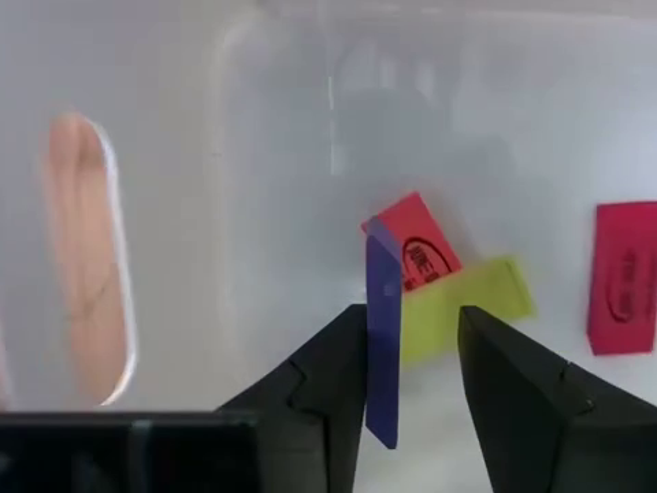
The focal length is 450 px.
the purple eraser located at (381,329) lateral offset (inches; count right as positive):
-0.4
